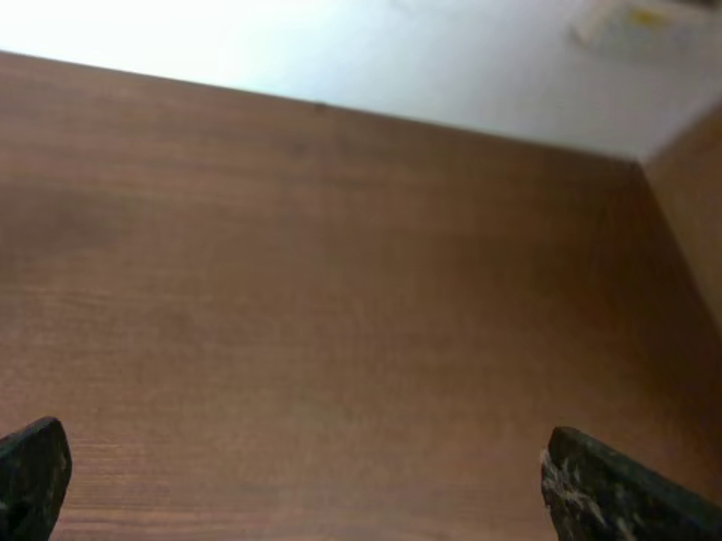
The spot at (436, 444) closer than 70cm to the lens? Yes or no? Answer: yes
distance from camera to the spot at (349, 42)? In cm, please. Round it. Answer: 47cm
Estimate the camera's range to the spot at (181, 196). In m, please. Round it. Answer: 0.42m
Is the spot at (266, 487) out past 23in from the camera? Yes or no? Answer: no
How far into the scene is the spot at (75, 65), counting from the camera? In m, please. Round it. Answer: 0.44m
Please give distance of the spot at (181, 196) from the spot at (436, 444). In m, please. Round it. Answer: 0.30m
